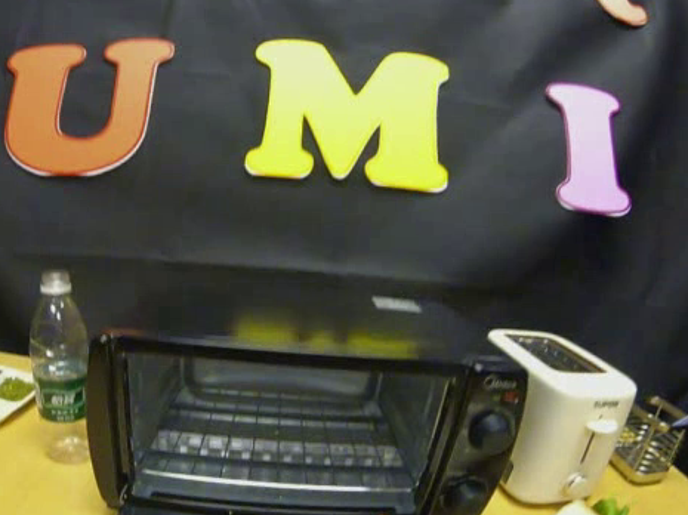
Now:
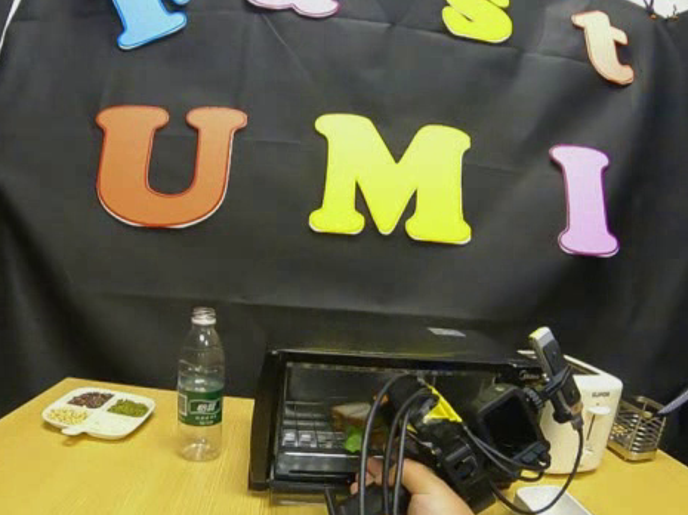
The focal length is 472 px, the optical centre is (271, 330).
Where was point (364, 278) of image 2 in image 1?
[313, 232]
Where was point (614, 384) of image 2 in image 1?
[625, 387]
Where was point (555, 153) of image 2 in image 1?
[554, 91]
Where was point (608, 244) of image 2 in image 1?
[618, 202]
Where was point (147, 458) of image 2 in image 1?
[9, 454]
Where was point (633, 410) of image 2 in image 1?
[645, 418]
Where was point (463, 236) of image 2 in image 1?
[438, 182]
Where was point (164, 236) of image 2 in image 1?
[76, 185]
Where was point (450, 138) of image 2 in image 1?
[424, 67]
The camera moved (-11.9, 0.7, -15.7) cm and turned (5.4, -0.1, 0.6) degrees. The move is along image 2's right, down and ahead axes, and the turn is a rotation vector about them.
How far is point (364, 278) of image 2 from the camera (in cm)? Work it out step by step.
In image 1: (313, 232)
Lens distortion: too large to triangulate
Depth ≈ 89.5 cm
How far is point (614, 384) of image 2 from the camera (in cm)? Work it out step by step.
In image 1: (625, 387)
Lens distortion: too large to triangulate
Depth ≈ 50.9 cm
